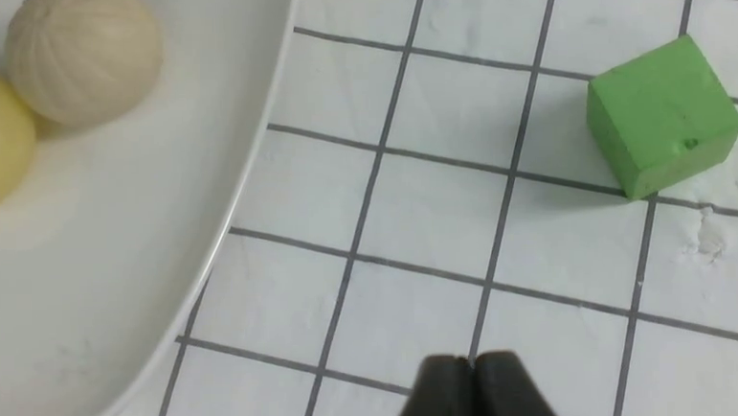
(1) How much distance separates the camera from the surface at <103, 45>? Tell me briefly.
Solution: Its depth is about 29.0 centimeters.
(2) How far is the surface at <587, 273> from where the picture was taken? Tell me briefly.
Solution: It's roughly 27.7 centimeters from the lens.
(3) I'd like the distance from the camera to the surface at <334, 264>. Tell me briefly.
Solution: 29.5 centimeters or so.
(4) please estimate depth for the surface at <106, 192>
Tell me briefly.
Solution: 31.3 centimeters or so.
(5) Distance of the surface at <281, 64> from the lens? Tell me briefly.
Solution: Approximately 30.0 centimeters.
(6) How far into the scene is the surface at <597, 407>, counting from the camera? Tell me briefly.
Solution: It's 26.3 centimeters away.
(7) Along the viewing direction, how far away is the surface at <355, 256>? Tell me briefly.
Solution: I'd say 29.4 centimeters.
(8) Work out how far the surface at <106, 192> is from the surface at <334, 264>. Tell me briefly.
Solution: About 8.6 centimeters, straight-line.
